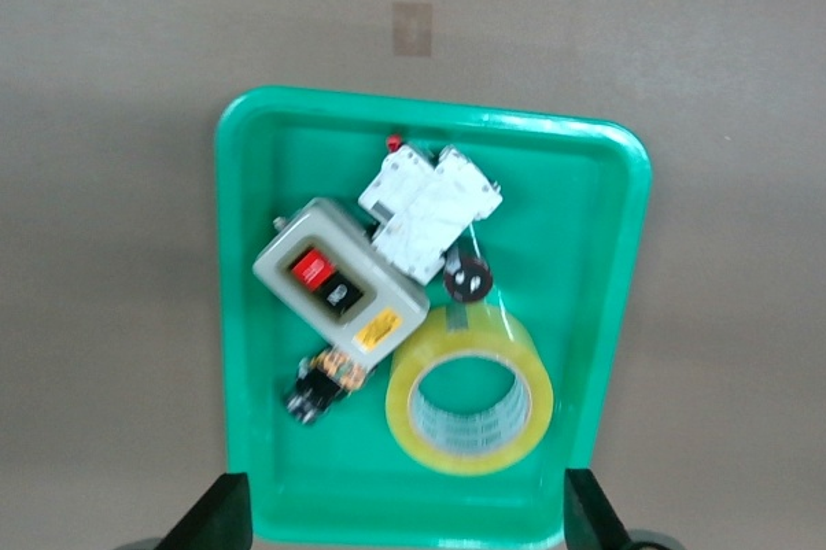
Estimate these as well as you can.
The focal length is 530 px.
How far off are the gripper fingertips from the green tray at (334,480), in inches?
about 11.4 in
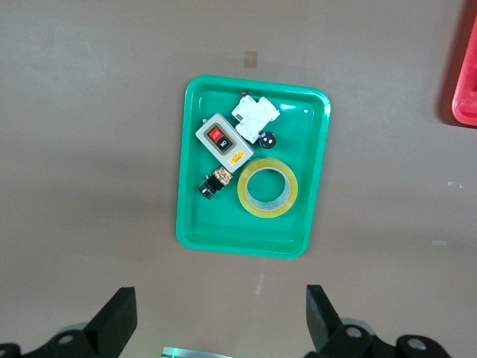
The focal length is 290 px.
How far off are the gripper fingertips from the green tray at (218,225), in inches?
about 17.0 in
